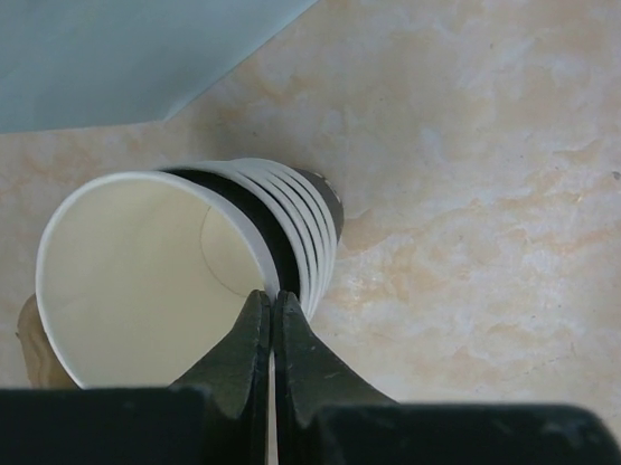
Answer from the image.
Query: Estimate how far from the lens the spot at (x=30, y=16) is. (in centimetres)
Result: 13.7 cm
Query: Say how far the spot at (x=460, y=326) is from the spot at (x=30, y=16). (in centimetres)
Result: 32.1 cm
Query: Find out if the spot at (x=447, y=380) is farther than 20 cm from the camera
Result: yes
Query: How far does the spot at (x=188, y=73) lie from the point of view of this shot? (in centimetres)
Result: 28.2 cm
